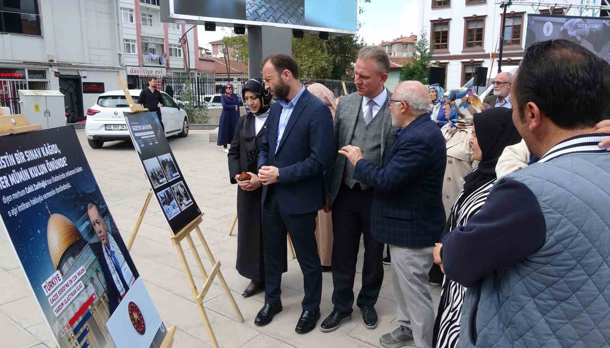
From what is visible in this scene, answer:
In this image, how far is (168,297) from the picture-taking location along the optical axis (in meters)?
3.59

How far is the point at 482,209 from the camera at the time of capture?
1187 millimetres

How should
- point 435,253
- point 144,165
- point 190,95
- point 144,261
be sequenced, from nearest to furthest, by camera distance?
point 435,253
point 144,165
point 144,261
point 190,95

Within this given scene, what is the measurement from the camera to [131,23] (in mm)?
39062

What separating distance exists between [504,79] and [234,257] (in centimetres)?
368

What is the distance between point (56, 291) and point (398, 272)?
184cm

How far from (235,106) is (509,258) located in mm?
9100

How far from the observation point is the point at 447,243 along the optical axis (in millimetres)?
1312

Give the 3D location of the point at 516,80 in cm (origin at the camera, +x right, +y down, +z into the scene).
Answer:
(59, -26, 121)

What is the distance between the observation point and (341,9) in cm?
974

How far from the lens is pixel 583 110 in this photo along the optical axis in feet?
3.70

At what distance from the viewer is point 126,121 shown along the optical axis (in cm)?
283

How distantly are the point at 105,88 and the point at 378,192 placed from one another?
85.0 ft

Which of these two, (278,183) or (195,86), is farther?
(195,86)

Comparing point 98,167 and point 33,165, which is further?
point 98,167

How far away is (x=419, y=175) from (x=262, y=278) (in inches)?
68.9

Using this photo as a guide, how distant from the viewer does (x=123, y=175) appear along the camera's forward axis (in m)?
8.47

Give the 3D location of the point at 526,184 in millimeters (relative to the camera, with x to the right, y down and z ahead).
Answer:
(559, 27, 1087)

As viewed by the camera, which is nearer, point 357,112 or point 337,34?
point 357,112

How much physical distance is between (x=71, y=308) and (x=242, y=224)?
1937mm

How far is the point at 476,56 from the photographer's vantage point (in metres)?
36.6

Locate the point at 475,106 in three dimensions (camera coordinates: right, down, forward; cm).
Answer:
(158, -62, 399)

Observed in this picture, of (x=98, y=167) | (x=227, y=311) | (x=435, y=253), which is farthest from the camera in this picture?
(x=98, y=167)
